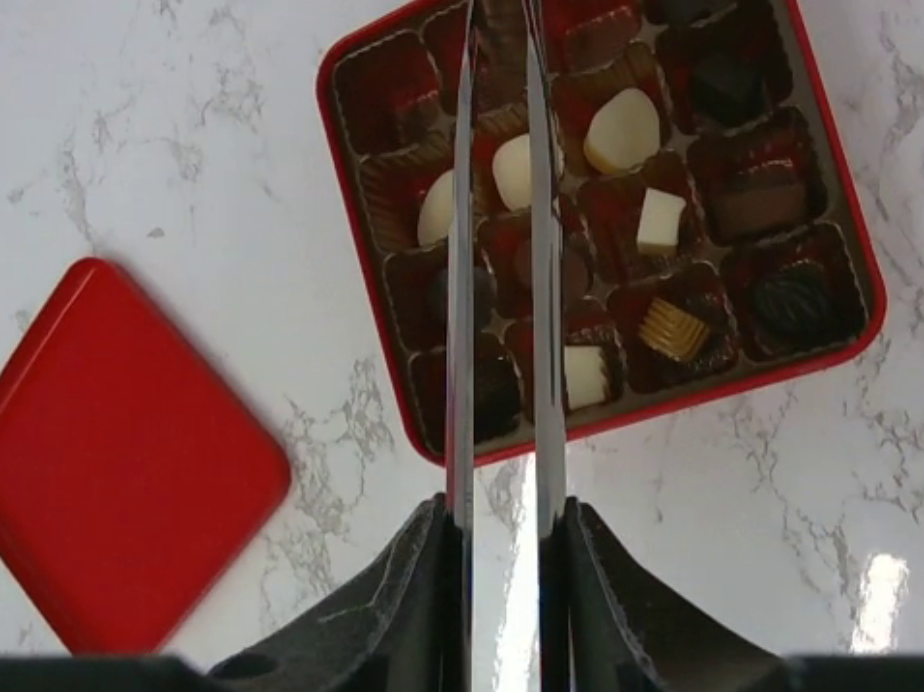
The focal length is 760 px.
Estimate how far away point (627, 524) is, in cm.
33.6
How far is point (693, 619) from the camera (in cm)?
8.9
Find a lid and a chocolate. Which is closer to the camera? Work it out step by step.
Lid: at (115, 470), depth ~ 42.9 cm
Chocolate: at (727, 86), depth ~ 28.4 cm
Depths: 28.4 < 42.9
Closer: chocolate
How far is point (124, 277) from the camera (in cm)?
41.7
